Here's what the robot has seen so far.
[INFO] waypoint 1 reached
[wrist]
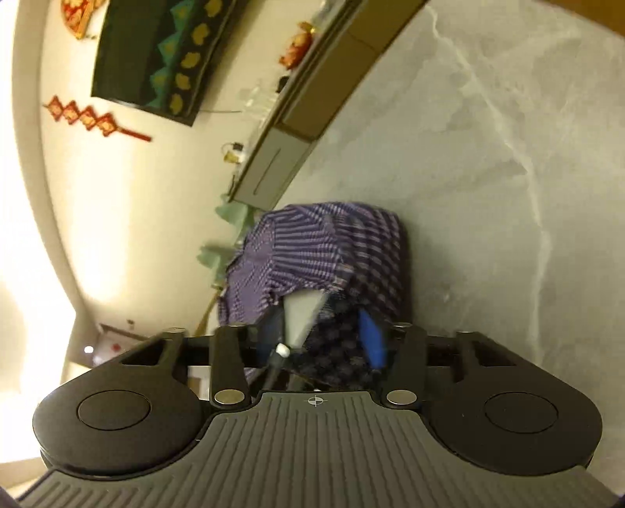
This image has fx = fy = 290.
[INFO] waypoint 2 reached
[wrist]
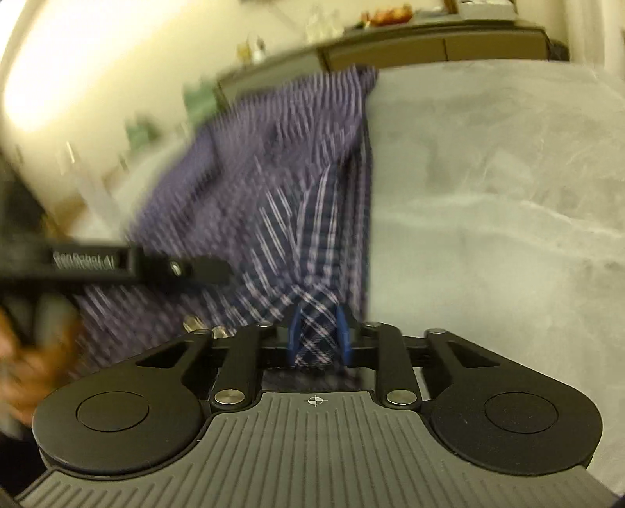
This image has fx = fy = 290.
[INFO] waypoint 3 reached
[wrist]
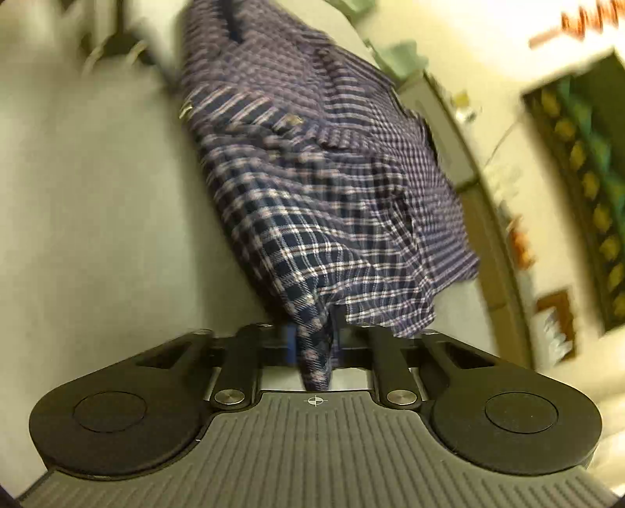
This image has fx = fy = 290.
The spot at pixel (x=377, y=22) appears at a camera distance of 173 cm.
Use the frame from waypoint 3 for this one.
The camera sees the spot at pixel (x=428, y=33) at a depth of 148 cm.
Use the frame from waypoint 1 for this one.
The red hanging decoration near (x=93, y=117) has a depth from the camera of 136 cm.
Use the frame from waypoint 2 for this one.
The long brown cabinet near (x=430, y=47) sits 98 cm from the camera.
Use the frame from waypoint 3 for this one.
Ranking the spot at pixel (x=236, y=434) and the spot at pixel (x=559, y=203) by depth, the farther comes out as the spot at pixel (x=559, y=203).
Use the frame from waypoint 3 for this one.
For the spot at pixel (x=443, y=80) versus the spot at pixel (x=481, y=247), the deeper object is the spot at pixel (x=443, y=80).
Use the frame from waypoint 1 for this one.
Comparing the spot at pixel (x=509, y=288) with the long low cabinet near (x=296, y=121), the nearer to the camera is the spot at pixel (x=509, y=288).
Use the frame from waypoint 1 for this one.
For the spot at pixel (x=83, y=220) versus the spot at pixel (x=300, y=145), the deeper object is the spot at pixel (x=83, y=220).
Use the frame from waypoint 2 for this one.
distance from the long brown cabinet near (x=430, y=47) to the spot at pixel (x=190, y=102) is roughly 158 cm
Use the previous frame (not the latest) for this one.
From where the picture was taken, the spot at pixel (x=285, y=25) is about 127 cm away.
